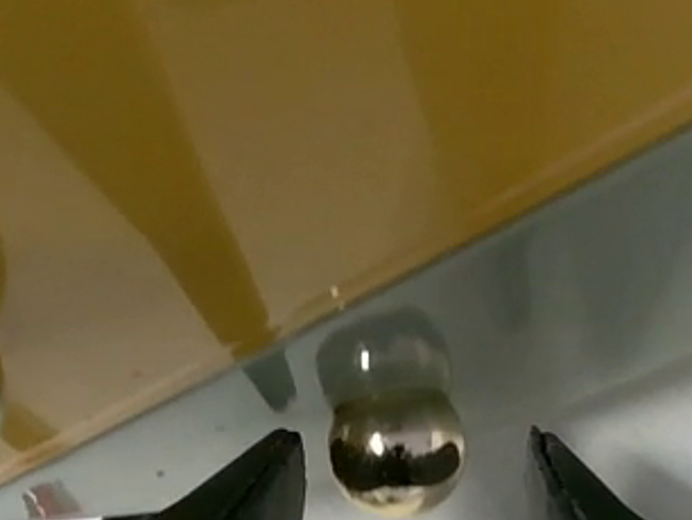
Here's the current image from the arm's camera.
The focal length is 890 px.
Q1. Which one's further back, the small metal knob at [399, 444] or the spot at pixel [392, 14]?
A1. The small metal knob at [399, 444].

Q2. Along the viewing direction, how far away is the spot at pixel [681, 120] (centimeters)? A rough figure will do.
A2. About 8 cm.

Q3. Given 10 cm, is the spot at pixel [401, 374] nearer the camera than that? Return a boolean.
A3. False

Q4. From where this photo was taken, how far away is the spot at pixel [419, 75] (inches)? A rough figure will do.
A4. About 3 in.

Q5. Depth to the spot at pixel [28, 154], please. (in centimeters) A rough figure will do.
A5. About 7 cm.

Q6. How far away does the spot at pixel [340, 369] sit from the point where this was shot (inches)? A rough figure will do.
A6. About 5 in.

